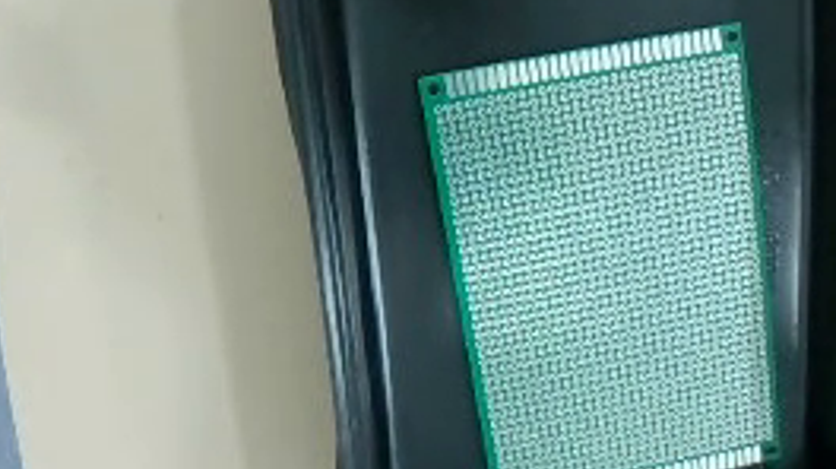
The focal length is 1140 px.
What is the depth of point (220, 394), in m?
0.291
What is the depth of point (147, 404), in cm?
29.0
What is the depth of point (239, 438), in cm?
29.4
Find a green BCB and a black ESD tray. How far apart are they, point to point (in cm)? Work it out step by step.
Green BCB: pixel (603, 270), depth ≈ 28.3 cm
Black ESD tray: pixel (337, 283), depth ≈ 25.0 cm
Difference in the image plane ≈ 6.4 cm
Depth difference = 28.3 − 25.0 = 3.3 cm
Straight-line distance = √(difference in the image plane² + depth difference²) = √(6.4² + 3.3²) = 7.2 cm
